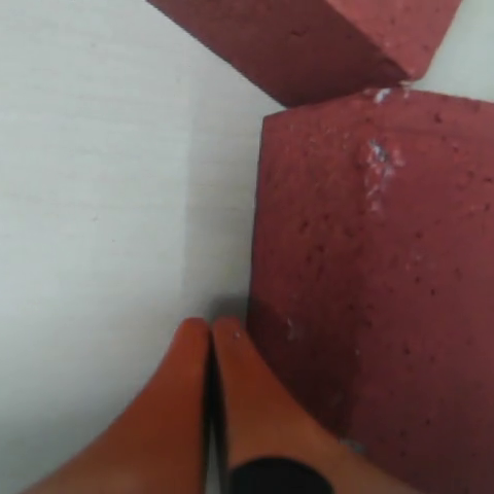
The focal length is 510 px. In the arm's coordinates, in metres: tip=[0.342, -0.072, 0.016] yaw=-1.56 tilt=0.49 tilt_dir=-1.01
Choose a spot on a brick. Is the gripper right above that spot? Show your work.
Brick: pixel (393, 316)
Going straight down, the gripper lands at: (175, 328)
Offset right in the image ≈ 0.021 m
Offset up in the image ≈ 0.017 m
Image right, in the arm's axes = (cos(yaw), sin(yaw)) = (cos(-1.56), sin(-1.56)) = (0.011, -1.000)
Image up, in the arm's axes = (-sin(yaw), cos(yaw)) = (1.000, 0.011)
Move = offset right · image right + offset up · image up = 0.021 · (0.011, -1.000) + 0.017 · (1.000, 0.011) = (0.017, -0.021) m
Target = tip + move = (0.342, -0.072) + (0.017, -0.021) = (0.359, -0.093) m
Length of the move = √(0.017² + (-0.021)²) = 0.027 m
Lined up (within 0.02 m)? 0.027 ≥ 0.02, so no
